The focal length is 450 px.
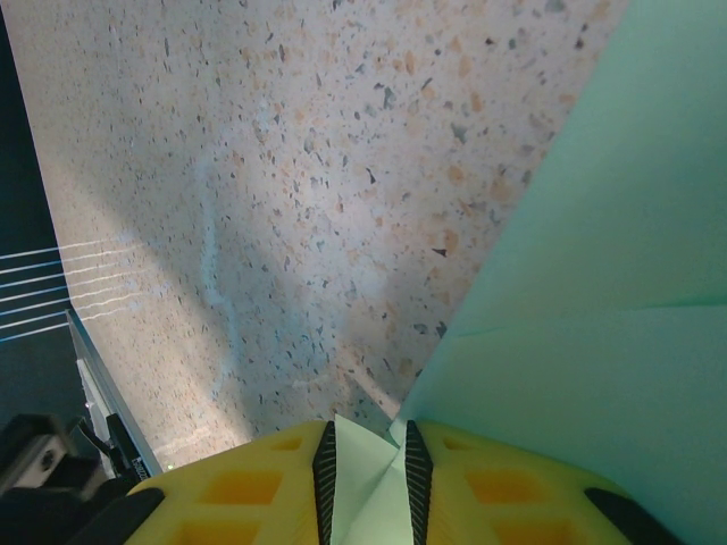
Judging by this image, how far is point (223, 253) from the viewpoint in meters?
0.153

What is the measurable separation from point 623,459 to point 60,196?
0.477 metres

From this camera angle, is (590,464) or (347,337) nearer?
(590,464)

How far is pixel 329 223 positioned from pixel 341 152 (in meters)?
0.017

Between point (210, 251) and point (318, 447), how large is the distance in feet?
0.347

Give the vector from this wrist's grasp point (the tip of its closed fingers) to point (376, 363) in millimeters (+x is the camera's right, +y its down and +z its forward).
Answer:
(1, -15, 9)

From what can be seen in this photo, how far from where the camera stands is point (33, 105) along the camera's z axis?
1.299 feet

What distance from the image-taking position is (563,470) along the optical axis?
2.62 inches

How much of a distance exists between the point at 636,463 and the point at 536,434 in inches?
0.58

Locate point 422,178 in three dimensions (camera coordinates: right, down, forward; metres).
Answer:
(0.010, -0.017, 0.079)

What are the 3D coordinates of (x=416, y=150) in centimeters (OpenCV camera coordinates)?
(0.9, -2.2, 7.9)

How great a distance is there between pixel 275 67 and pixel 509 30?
62 mm

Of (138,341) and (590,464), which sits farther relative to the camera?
(138,341)

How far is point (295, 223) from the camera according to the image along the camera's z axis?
0.373 feet

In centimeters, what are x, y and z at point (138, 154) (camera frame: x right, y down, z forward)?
(-10.3, -5.5, 19.9)

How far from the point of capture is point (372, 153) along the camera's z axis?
87mm

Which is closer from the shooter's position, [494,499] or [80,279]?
[494,499]

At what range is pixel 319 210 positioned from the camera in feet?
0.343

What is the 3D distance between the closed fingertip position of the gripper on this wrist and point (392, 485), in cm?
2.0

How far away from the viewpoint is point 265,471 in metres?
0.069

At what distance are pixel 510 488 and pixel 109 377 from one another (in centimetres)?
47.0

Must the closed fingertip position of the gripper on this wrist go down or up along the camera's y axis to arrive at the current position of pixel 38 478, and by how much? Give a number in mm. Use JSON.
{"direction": "down", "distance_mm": 25}

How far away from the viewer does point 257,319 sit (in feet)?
0.475

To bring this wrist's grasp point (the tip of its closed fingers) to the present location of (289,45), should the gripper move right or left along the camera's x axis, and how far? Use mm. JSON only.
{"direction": "left", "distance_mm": 18}

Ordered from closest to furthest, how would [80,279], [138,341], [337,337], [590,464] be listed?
[590,464], [337,337], [138,341], [80,279]

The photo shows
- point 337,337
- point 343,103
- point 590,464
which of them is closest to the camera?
point 590,464

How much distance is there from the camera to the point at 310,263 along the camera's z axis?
113 millimetres
